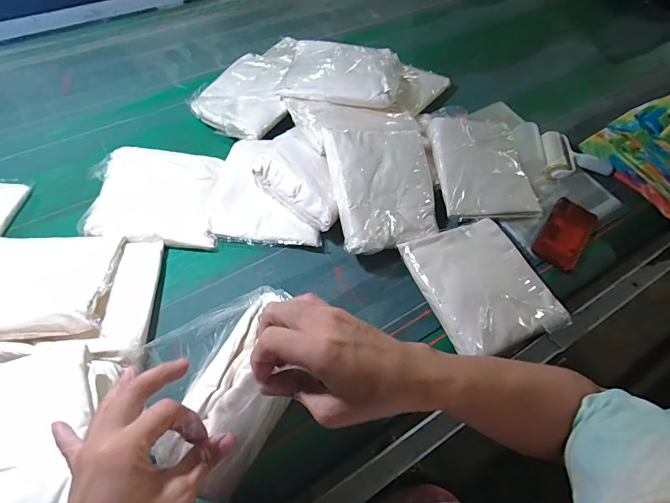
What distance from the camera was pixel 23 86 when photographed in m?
0.905

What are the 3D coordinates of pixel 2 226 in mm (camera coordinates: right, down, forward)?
(-571, -43, 676)

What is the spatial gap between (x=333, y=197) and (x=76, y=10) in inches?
39.16

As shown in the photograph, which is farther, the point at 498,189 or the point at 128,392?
the point at 498,189

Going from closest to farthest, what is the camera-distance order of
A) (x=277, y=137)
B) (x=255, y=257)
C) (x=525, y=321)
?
(x=525, y=321) < (x=255, y=257) < (x=277, y=137)

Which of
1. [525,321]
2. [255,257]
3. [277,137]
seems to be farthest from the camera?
[277,137]

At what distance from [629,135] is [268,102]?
2.483 feet

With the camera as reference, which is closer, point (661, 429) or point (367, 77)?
point (661, 429)

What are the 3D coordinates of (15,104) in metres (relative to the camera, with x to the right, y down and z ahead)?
(-0.708, -0.326, 0.872)

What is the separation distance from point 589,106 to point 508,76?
216 mm

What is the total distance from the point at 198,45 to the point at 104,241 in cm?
60.4

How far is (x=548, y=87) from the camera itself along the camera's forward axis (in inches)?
40.51

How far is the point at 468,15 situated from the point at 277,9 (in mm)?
542

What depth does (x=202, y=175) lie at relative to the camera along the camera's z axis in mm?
751

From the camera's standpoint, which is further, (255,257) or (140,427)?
(255,257)

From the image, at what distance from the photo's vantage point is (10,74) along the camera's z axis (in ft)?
3.014

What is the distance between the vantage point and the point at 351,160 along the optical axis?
0.677 meters

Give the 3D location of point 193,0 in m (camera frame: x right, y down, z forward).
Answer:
(-0.411, -0.728, 1.140)

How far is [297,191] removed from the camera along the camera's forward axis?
0.684m

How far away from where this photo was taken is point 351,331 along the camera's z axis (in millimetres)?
282

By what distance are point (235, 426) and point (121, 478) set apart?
17.9cm

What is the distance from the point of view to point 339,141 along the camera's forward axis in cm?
68.7

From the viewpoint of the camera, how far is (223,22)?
3.418 ft
